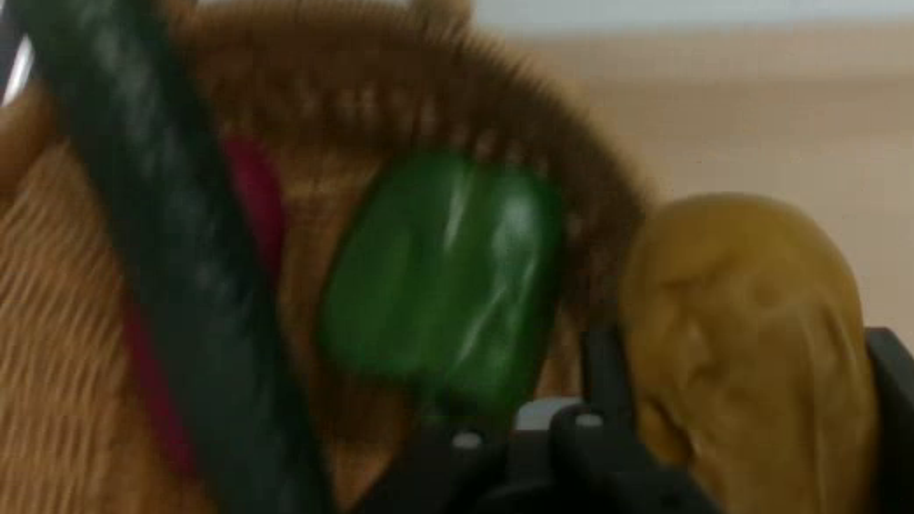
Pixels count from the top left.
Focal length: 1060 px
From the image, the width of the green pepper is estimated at 6.7cm.
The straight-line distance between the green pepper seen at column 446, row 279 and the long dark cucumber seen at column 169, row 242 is 7.6cm.
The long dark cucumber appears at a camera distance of 29.3cm.
